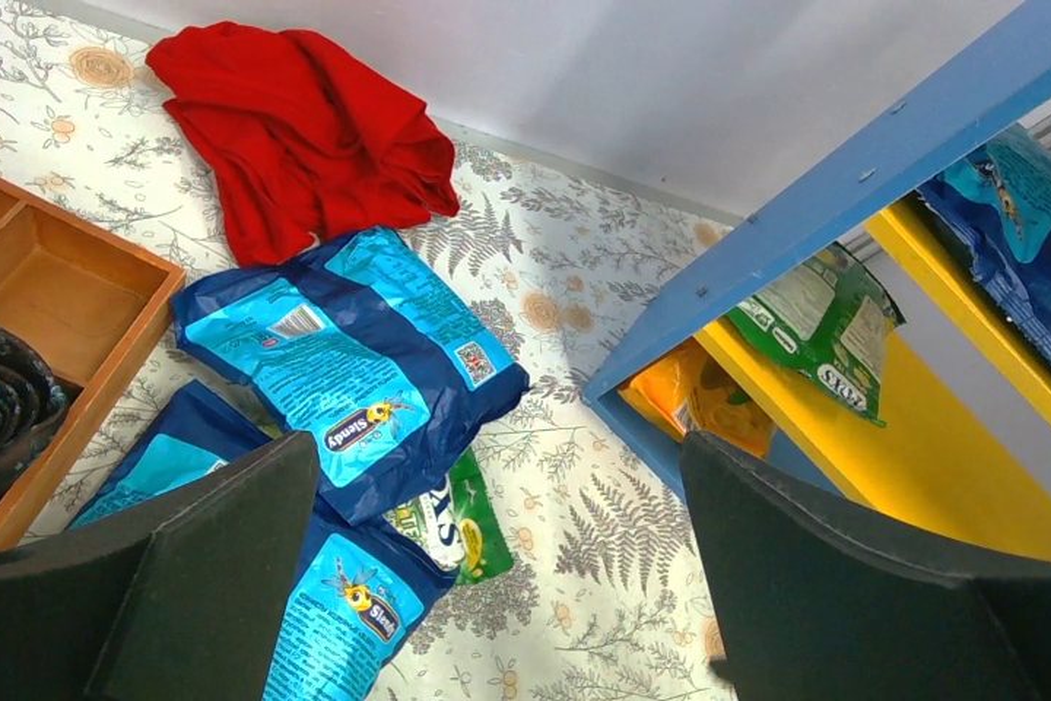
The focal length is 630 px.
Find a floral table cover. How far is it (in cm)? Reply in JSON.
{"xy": [24, 88], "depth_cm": 42.5}
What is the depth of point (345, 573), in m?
0.333
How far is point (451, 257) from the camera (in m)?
0.541
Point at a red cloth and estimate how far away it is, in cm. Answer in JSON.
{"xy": [320, 145], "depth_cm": 46.3}
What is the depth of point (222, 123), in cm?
44.3
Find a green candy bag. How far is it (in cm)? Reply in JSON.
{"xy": [445, 519], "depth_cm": 40.6}
